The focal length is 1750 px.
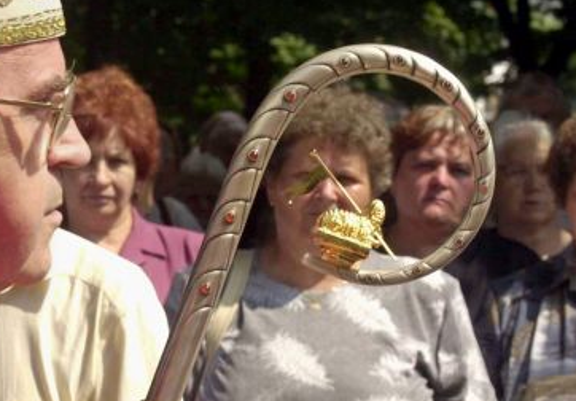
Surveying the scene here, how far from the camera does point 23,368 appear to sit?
3621 mm

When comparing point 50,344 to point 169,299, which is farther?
point 169,299

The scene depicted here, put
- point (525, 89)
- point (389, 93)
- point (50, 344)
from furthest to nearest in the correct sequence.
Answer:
point (389, 93) > point (525, 89) > point (50, 344)

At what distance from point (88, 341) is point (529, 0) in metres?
9.58

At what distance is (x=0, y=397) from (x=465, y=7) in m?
7.46

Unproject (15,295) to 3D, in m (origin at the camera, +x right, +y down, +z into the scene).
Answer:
(-0.58, 0.20, 3.72)

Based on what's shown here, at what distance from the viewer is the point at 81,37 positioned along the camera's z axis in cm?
1015

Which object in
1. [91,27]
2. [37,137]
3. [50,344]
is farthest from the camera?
[91,27]

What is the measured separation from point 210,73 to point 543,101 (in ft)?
15.1

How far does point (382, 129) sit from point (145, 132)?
89cm

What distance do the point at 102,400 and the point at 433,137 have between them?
2367 mm

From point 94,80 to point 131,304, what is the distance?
1807mm

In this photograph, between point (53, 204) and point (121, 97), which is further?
point (121, 97)

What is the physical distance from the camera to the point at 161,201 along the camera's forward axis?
288 inches

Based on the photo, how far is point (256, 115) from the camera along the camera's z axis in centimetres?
264

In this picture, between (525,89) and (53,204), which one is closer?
(53,204)

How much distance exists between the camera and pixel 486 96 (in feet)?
48.1

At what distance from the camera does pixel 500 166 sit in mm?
6312

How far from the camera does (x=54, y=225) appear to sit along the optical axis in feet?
8.79

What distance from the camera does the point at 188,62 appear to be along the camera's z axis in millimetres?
11330

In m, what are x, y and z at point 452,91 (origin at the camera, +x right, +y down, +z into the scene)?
(0.25, -0.17, 2.66)

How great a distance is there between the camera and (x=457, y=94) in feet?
8.75

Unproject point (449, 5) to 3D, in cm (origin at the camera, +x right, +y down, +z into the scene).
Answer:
(97, -117, 1052)
